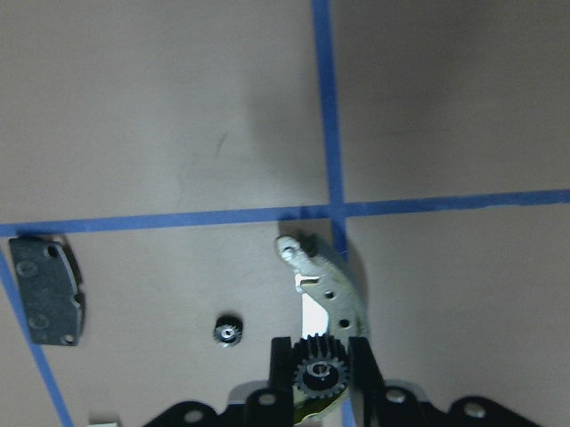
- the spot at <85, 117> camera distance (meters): 0.248
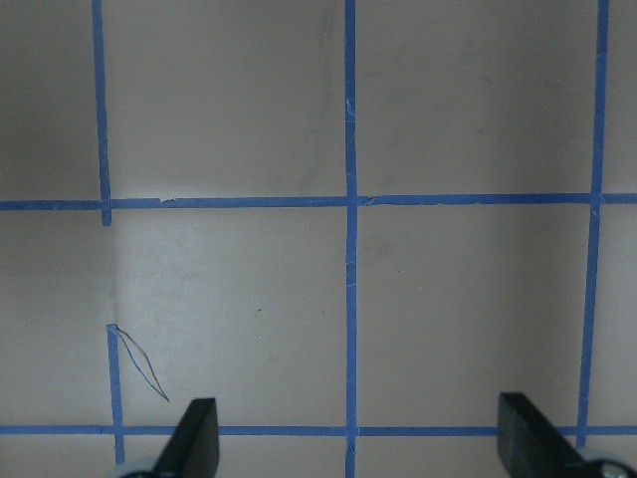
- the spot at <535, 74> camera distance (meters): 0.440
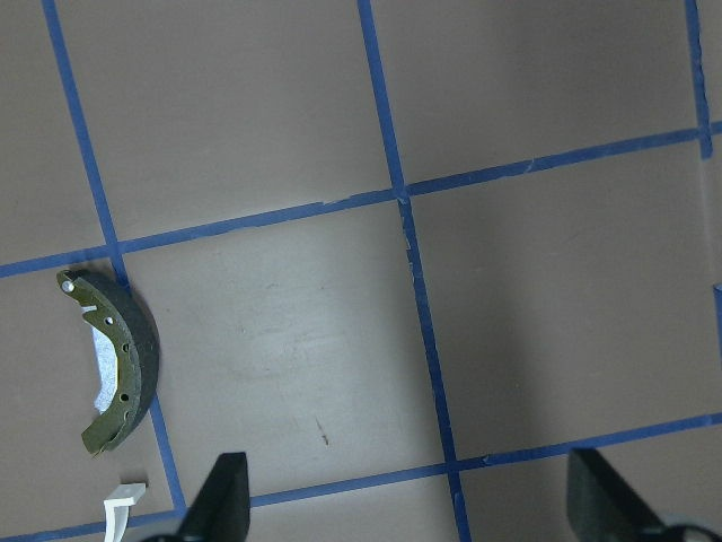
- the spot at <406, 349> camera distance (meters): 0.438
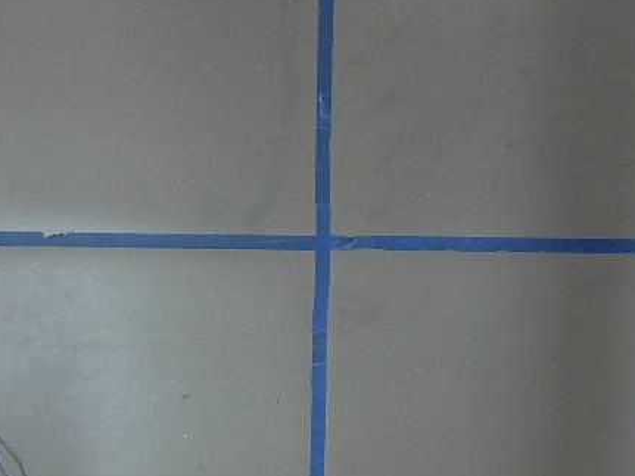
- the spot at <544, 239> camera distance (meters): 0.474
